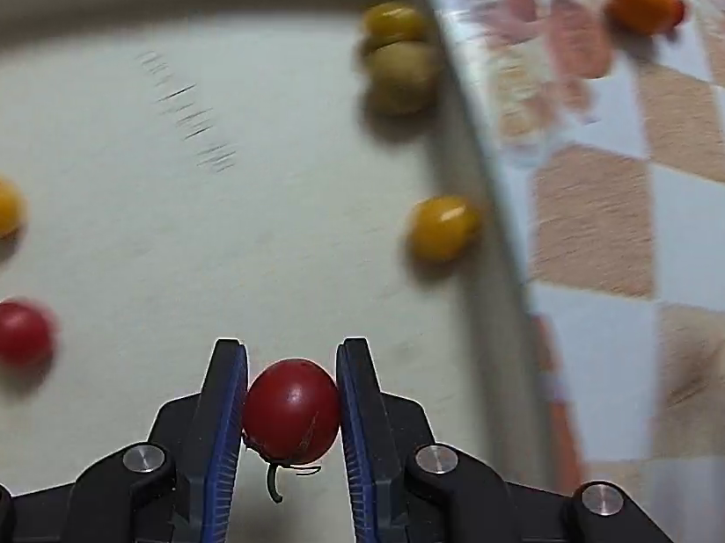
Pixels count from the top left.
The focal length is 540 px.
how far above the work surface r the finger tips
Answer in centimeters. 4.8cm.
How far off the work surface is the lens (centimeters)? 18.3cm.
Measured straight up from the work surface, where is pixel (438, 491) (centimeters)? 10.6cm.
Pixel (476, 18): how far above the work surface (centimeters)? 0.0cm.
